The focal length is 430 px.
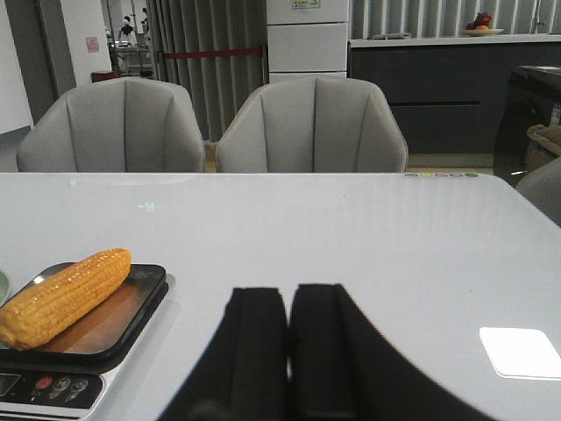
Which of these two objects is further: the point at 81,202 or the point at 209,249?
the point at 81,202

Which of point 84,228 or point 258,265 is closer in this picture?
point 258,265

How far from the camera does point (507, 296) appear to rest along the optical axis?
1.549 ft

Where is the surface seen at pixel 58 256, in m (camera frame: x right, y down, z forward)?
(-0.296, 0.076, 0.587)

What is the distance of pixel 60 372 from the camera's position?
34.6cm

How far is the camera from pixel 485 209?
69.6cm

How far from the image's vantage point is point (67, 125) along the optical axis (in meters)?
1.21

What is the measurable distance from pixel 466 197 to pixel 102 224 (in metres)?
0.60

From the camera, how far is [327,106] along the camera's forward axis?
1.18 meters

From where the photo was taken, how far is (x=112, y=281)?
1.350 ft

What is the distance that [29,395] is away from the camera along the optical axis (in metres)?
0.33

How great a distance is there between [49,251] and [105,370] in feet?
1.05

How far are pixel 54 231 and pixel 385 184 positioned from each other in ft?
1.87

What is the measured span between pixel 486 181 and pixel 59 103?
1092 millimetres

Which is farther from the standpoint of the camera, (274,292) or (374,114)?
(374,114)

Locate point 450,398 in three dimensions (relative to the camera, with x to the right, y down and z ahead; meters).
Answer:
(0.030, 0.034, 0.075)

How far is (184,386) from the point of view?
8.7cm

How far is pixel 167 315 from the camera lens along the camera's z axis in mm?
452

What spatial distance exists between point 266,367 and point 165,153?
3.813 feet

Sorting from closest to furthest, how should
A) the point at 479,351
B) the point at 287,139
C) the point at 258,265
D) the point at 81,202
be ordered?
1. the point at 479,351
2. the point at 258,265
3. the point at 81,202
4. the point at 287,139

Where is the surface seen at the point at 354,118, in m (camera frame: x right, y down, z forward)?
(0.203, -0.215, 1.140)

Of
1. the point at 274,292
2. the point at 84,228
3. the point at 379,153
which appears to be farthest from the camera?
the point at 379,153

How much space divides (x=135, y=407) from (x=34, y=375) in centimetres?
8.4
